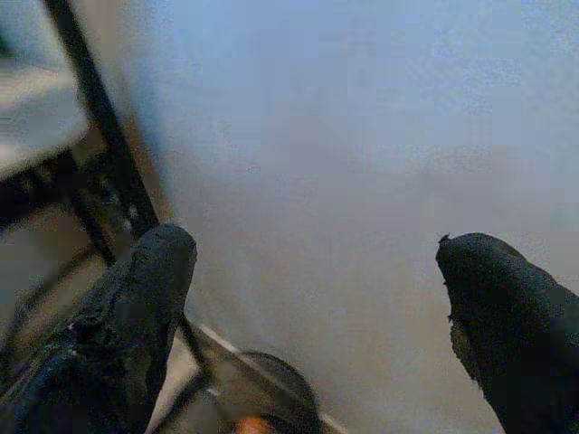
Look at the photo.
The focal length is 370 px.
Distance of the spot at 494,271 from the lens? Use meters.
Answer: 0.079 m.
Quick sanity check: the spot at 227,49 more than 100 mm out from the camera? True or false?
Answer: True.
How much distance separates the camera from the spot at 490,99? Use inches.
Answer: 8.6 in.
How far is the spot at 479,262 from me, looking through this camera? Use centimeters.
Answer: 8.4 cm.
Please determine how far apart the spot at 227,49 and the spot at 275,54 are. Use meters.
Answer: 0.054 m.
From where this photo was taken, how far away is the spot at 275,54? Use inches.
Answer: 11.5 in.
